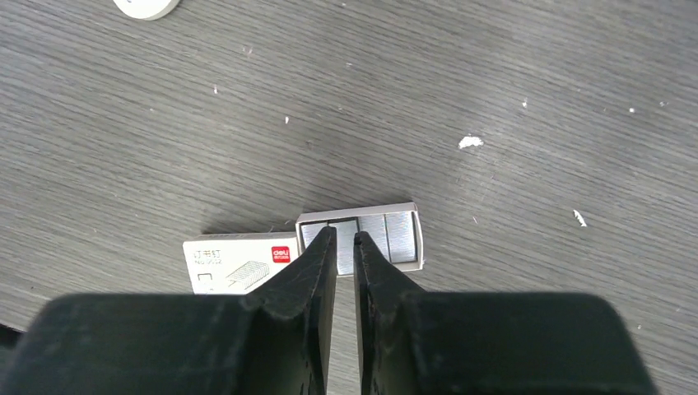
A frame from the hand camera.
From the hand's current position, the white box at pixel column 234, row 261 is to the left.
